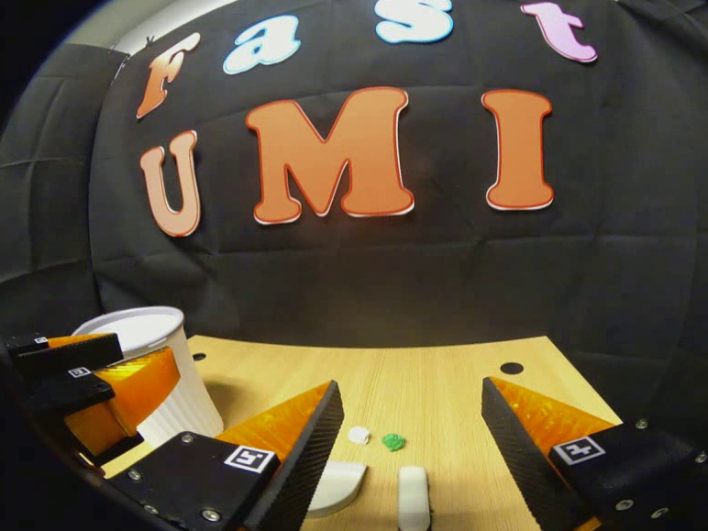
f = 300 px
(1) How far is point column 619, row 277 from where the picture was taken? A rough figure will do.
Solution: Its depth is about 39 cm.
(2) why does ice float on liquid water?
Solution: Water expands as it freezes, so ice is less dense than the liquid.
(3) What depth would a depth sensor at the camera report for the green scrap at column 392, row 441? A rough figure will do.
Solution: Estimated at 35 cm.
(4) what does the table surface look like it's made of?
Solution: It looks like light-colored wood or a wood-grain laminate.
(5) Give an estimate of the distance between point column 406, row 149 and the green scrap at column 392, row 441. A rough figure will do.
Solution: Somewhere around 49 cm.
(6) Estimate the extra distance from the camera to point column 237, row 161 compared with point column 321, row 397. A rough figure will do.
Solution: 34 cm, approximately.
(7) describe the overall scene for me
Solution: An open gripper with orange and black fingers is over a light wood-look table with a few small items on it, and a white bin stands to the left. Behind the table is a black fabric backdrop decorated with large colorful cut-out letters.
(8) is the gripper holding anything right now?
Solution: No, the jaws are open and nothing is between them in a grasp.
